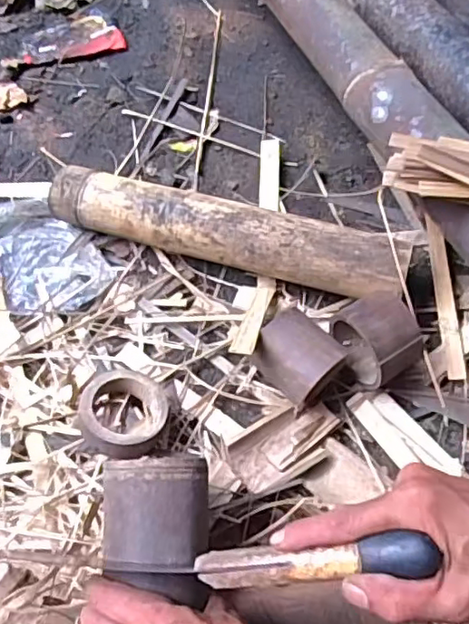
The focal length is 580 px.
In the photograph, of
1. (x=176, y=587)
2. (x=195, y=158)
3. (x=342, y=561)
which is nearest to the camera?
(x=342, y=561)

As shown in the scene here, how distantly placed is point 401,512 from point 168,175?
587 mm

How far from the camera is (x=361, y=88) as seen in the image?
0.68 meters

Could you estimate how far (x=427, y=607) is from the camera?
0.32 m

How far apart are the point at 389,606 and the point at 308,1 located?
72.5 centimetres

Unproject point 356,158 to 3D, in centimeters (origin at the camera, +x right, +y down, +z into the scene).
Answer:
(16.9, -21.7, 80.1)

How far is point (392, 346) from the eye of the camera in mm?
583

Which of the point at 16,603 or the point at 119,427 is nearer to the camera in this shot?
the point at 16,603

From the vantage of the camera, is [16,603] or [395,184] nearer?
[16,603]

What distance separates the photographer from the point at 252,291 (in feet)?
2.28

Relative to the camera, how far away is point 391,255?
62.5 cm

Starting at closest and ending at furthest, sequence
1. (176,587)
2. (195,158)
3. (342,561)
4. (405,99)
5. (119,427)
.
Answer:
(342,561) < (176,587) < (119,427) < (405,99) < (195,158)

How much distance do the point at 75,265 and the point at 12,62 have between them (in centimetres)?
44.7

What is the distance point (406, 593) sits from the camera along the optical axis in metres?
0.32

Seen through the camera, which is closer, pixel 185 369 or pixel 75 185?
pixel 185 369

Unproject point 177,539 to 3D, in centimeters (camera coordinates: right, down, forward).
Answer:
(-4.3, 16.2, 44.0)

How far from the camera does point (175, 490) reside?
1.479 ft

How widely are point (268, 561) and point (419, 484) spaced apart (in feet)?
0.32

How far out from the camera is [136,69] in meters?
0.92

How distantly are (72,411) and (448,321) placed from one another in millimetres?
413

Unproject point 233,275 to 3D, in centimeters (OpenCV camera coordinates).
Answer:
(-0.3, -4.7, 71.3)

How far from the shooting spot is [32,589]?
0.53 metres

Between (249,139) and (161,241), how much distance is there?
0.24 meters
